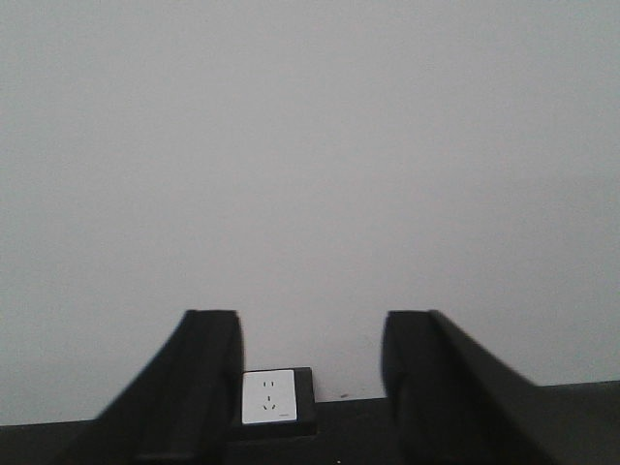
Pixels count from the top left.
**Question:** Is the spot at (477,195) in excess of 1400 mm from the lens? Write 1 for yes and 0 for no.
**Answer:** 0

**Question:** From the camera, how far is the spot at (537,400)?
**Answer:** 80 mm

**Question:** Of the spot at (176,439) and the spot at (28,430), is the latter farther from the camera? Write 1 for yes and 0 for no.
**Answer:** 1

